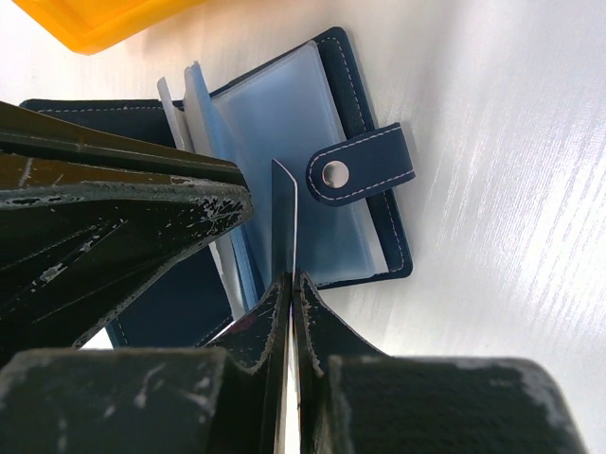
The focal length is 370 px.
**Question:** Give the depth of point (60,251) relative to the camera. Use millimetres.
**Answer:** I'd estimate 81 mm.

**Question:** Out of point (209,271) and point (337,379), which one is the farther away?
**Answer:** It's point (209,271).

**Question:** Find the depth of point (224,103). Use millimetres.
**Answer:** 165 mm.

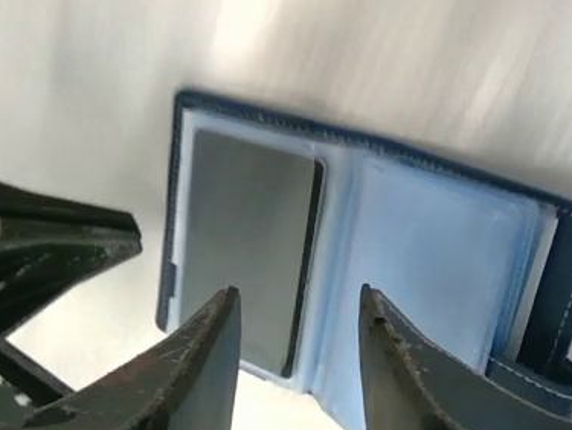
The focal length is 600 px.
**Question:** Give the depth of point (513,28) relative to the camera. Use millimetres.
**Answer:** I'd estimate 169 mm.

**Question:** Out of point (348,137) and point (101,20), which one is the farther away?
**Answer:** It's point (101,20).

**Question:** Find the depth of point (49,412). Use millimetres.
**Answer:** 76 mm.

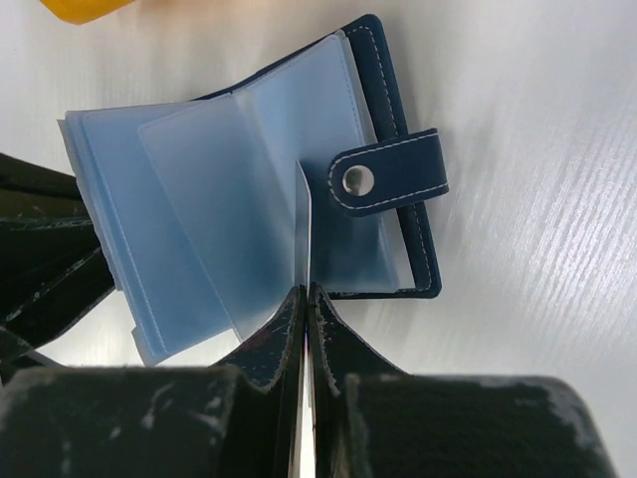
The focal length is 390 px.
**Question:** Give the depth of point (613,34) relative to the camera. Use millimetres.
**Answer:** I'd estimate 123 mm.

**Question:** Out of point (54,49) and point (252,320), which one is the farther away?
**Answer:** It's point (54,49).

**Question:** Find the depth of point (135,302). Use millimetres.
**Answer:** 141 mm.

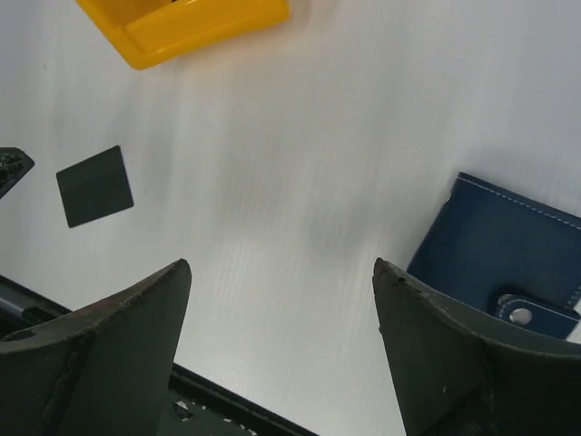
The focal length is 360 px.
**Question:** Give the depth of point (142,39) relative to the camera. Use millimetres.
**Answer:** I'd estimate 230 mm.

**Question:** Out of point (493,124) and point (269,414), which one is the farther away?
**Answer:** It's point (269,414).

**Question:** Find the depth of point (133,193). Use millimetres.
**Answer:** 294 mm.

